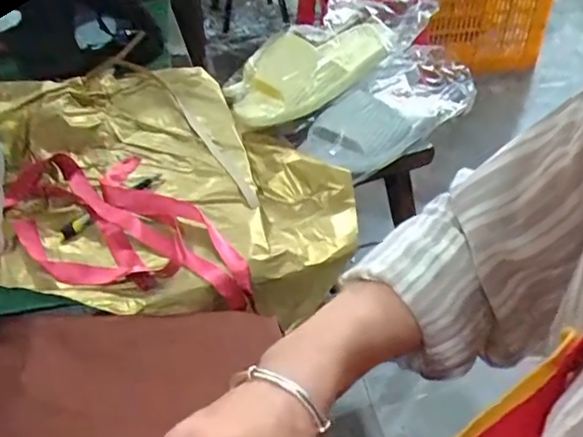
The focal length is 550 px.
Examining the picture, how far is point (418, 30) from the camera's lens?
2.763 ft

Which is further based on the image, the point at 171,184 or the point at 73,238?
the point at 171,184

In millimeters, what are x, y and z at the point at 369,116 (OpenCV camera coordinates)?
(108, -141, 760)

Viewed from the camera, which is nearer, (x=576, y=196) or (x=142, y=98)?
(x=576, y=196)

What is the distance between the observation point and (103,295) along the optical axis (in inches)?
18.62

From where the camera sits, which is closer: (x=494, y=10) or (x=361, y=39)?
(x=361, y=39)

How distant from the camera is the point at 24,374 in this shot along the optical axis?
40.0 centimetres

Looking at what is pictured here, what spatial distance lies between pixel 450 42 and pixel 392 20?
1370 mm

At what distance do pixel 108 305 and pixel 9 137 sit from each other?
262mm

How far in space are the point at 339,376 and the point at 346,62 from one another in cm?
57.3

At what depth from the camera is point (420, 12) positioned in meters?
0.817

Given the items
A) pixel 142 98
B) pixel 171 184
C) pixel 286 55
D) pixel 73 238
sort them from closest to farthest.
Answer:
pixel 73 238 → pixel 171 184 → pixel 142 98 → pixel 286 55

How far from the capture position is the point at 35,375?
1.317 ft

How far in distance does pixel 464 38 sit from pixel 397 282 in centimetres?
205.1

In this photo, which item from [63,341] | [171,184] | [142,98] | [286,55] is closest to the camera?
[63,341]

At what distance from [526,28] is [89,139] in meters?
2.111

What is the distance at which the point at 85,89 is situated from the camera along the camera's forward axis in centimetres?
71.1

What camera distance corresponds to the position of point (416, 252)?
1.122ft

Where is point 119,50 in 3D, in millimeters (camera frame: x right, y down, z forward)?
(-267, -260, 846)

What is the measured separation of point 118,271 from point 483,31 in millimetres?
2065

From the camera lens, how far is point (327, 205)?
2.176ft

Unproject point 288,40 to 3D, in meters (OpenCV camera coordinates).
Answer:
(-0.004, -0.263, 0.810)

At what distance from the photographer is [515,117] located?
2356mm
